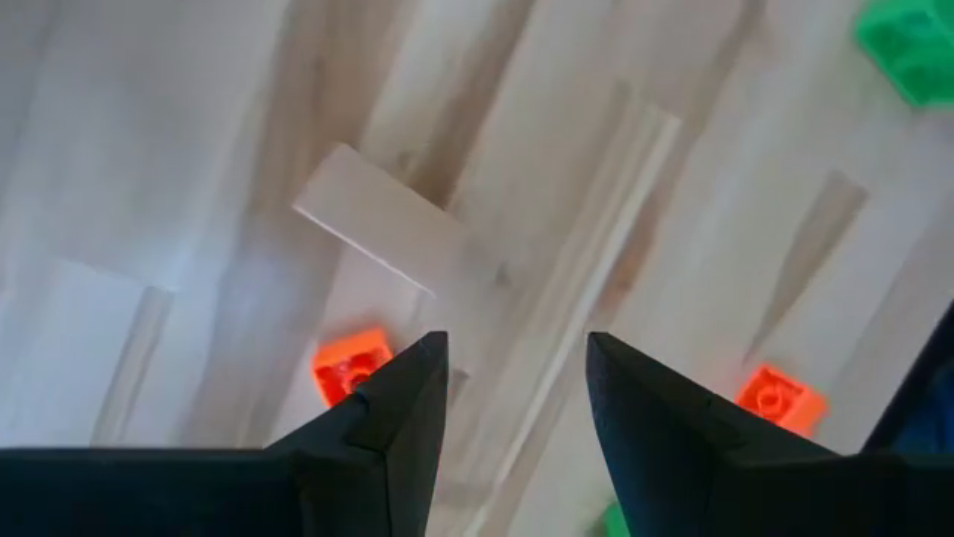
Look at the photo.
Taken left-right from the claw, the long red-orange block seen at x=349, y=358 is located 6 centimetres left.
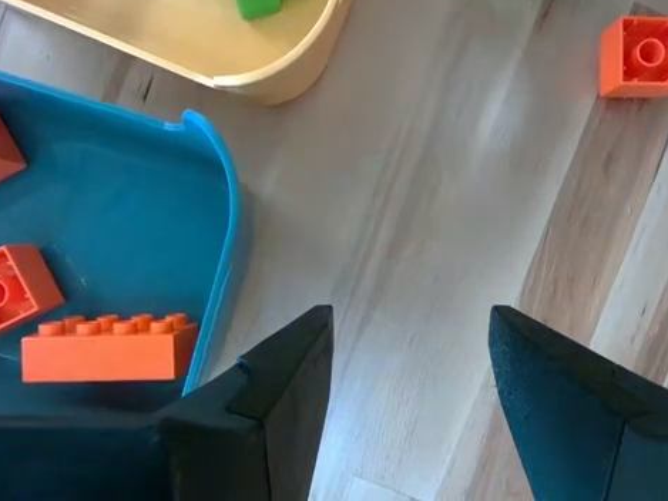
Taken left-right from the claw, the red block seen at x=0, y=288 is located 18 centimetres left.
